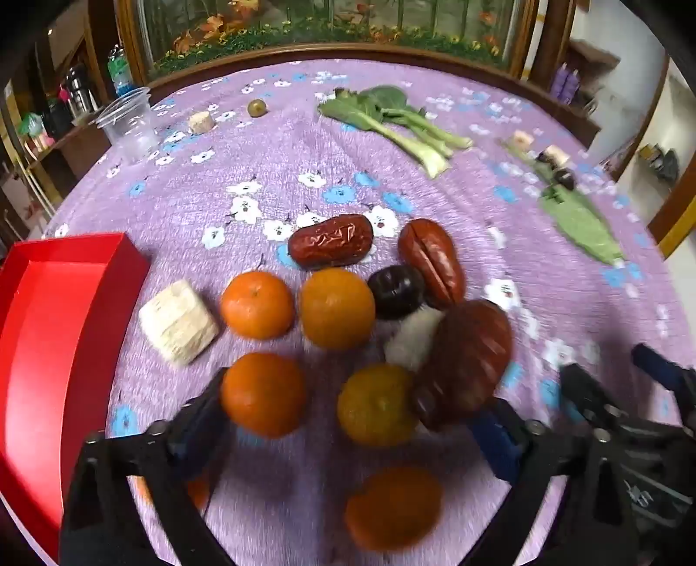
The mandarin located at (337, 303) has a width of 3.0 centimetres.
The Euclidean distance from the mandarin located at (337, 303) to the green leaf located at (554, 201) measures 23.8 centimetres.
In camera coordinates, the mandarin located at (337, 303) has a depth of 10.1 centimetres.
